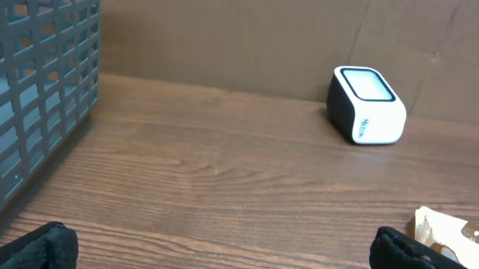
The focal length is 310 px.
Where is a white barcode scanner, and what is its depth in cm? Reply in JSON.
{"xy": [365, 106], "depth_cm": 45.9}
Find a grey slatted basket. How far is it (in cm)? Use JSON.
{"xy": [8, 23], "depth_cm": 22.2}
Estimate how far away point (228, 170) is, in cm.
39.7
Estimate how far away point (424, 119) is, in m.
0.593
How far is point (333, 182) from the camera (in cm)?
39.6
